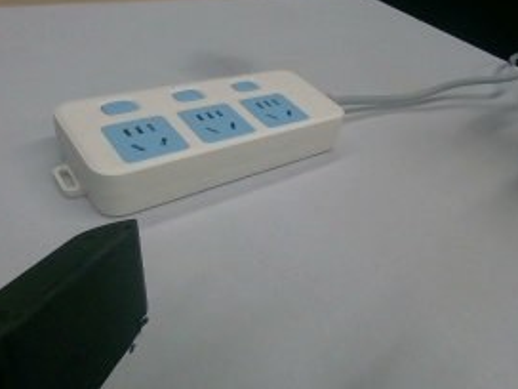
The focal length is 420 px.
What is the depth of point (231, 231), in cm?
21.8
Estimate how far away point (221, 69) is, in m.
0.354
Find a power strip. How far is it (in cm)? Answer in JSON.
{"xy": [159, 143], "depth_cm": 21.2}
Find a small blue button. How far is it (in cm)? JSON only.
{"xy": [115, 107], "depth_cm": 22.8}
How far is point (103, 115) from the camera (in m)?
0.221
